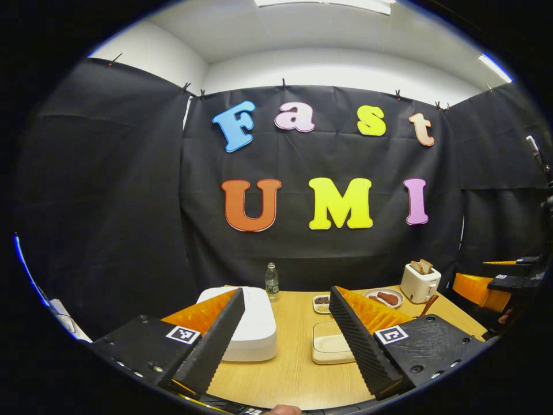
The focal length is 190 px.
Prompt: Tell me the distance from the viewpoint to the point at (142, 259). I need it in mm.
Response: about 691 mm

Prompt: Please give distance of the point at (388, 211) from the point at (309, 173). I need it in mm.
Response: about 461 mm

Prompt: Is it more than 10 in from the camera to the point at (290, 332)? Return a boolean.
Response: true

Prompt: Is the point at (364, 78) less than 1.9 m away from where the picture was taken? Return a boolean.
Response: true

